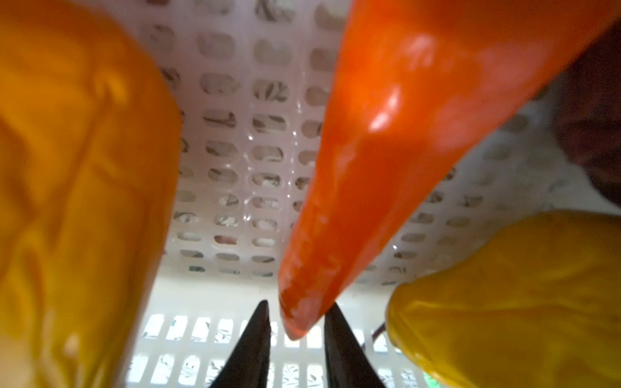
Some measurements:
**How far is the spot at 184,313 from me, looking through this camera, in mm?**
about 129 millimetres

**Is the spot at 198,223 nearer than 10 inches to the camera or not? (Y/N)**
Y

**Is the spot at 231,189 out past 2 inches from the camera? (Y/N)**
Y

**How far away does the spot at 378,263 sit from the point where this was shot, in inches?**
about 4.4 inches

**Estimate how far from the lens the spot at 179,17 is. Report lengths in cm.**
about 5.8 centimetres

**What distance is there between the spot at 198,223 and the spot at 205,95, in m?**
about 0.053 metres

